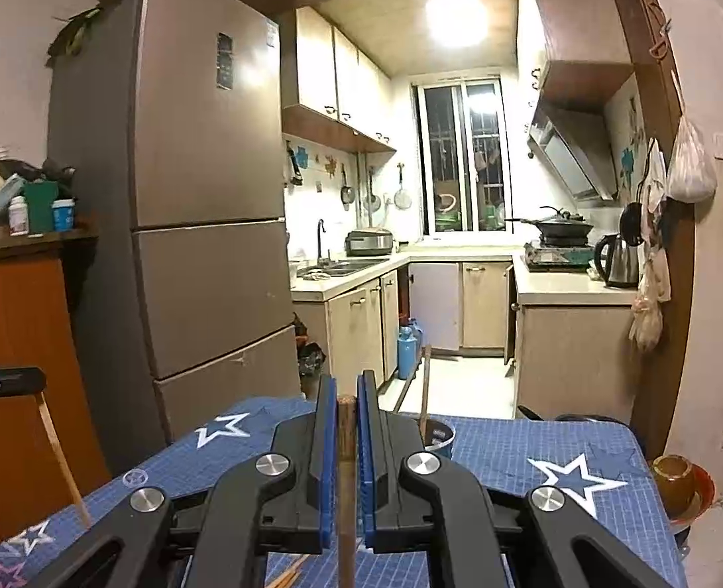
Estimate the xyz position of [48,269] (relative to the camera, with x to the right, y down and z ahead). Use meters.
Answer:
(-0.763, -0.051, 0.782)

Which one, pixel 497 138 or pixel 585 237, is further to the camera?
pixel 497 138

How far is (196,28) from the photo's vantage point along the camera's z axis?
0.841 metres

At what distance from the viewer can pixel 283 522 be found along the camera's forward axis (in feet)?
0.210

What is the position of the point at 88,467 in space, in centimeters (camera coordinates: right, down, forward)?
(-73.7, 48.7, 86.0)

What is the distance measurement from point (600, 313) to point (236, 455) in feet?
4.322

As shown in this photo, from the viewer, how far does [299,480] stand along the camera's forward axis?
0.077 metres

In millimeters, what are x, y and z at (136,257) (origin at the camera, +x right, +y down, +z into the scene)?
(-494, -77, 802)

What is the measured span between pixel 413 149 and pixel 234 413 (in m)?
2.999

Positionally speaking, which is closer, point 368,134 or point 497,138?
point 368,134

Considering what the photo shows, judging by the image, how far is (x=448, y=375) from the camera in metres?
2.728

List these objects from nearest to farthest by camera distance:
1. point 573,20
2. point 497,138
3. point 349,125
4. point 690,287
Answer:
point 690,287 < point 573,20 < point 349,125 < point 497,138

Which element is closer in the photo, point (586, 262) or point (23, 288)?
point (23, 288)

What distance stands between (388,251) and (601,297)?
2.003m

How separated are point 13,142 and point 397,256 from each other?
2516 millimetres

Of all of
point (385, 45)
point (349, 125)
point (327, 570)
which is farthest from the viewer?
point (385, 45)

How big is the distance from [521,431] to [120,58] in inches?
46.81

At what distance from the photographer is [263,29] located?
1.092 metres

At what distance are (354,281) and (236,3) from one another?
4.533ft

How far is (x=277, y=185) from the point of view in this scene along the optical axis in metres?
1.229

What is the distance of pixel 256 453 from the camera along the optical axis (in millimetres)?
630

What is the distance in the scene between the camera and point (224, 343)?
1.035m

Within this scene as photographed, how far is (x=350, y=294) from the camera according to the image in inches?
77.43
